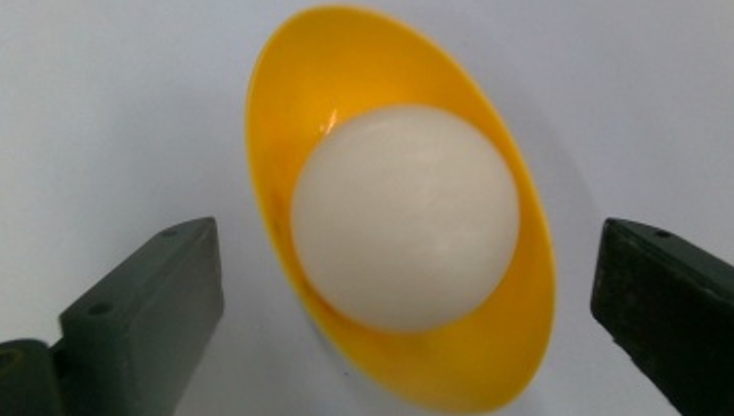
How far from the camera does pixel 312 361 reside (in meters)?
0.18

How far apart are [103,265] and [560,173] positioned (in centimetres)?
18.9

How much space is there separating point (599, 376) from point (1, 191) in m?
0.26

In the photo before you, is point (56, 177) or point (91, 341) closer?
point (91, 341)

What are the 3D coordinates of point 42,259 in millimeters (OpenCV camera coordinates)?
(-134, 21, 182)

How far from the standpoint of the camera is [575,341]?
0.17m

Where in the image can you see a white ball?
(404, 232)

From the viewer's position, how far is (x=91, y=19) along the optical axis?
186 mm

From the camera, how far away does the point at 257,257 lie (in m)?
0.18

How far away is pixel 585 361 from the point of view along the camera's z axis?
0.572 ft

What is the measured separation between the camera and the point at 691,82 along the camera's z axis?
175mm

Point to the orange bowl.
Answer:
[286, 97]

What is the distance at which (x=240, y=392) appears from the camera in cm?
17.8

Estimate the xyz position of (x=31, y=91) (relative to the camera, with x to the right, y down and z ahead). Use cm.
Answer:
(-14.0, -4.9, 18.5)

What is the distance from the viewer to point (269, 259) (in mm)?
180

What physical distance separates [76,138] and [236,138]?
68 mm

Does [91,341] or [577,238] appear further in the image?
[577,238]

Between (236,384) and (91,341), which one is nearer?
(91,341)
